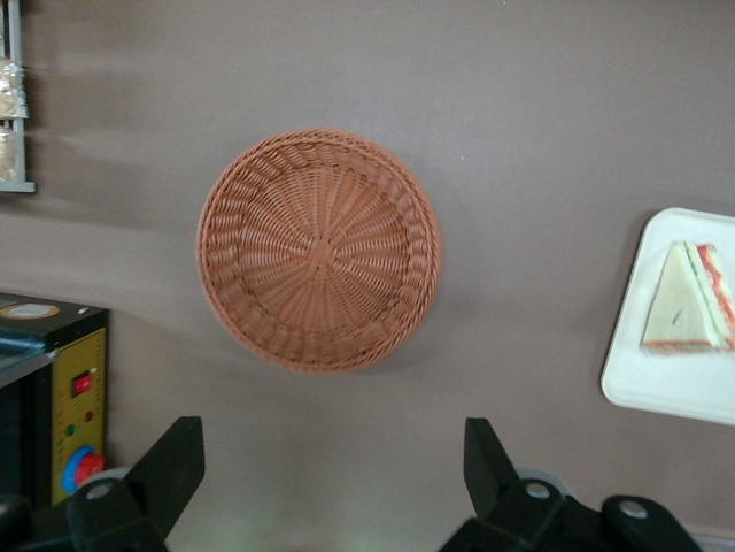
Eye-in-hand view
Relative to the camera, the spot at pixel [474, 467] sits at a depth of 13.2 cm.
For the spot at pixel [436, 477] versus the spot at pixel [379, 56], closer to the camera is the spot at pixel [379, 56].
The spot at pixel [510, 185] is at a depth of 55.8 cm.
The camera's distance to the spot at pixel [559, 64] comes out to 52.9 cm.
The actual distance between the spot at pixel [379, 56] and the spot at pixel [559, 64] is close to 21.6 cm.
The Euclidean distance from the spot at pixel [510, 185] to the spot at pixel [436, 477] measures 41.6 cm.
